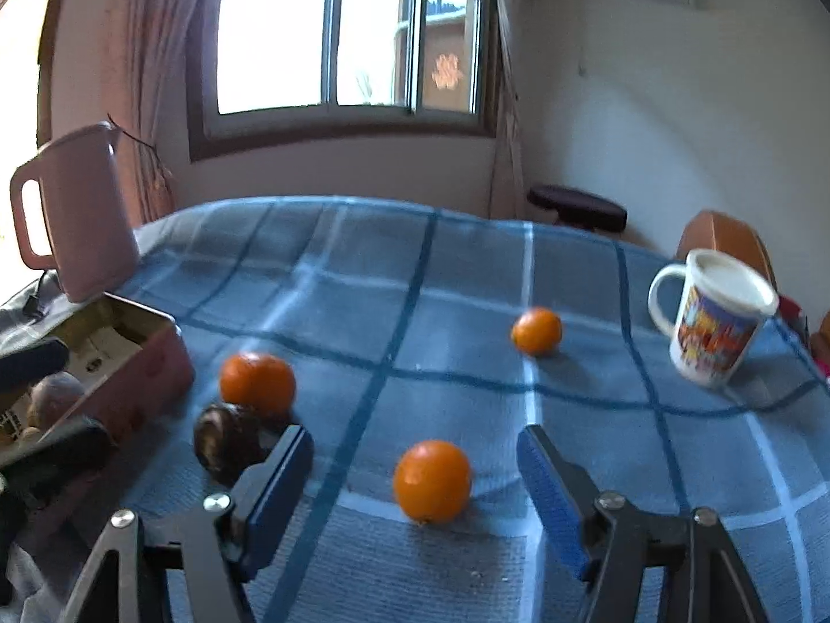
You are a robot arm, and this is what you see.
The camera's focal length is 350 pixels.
The Euclidean distance from the printed mug at (711, 319) to the open pink box at (153, 371) measures 40 cm.
The smaller orange is approximately 4 cm in width.
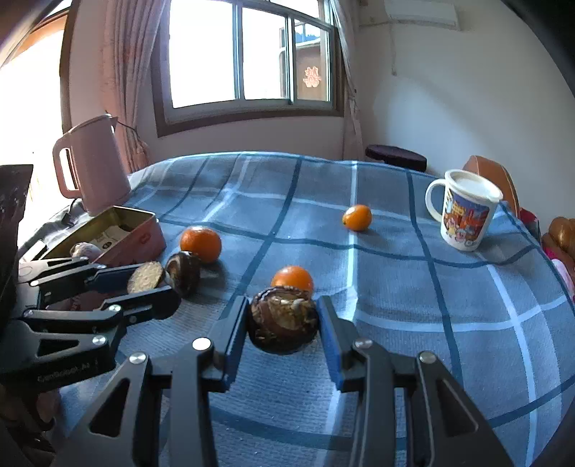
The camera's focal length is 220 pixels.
The Euclidean distance from the wrinkled dark brown fruit at (282, 323) to the printed mug at (465, 212) measures 28 cm.
The small orange is approximately 4 cm in width.
